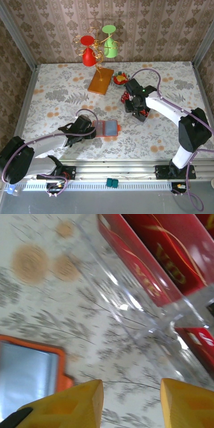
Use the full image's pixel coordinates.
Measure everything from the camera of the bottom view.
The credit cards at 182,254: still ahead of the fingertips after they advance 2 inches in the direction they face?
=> no
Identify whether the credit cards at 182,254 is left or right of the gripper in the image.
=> right
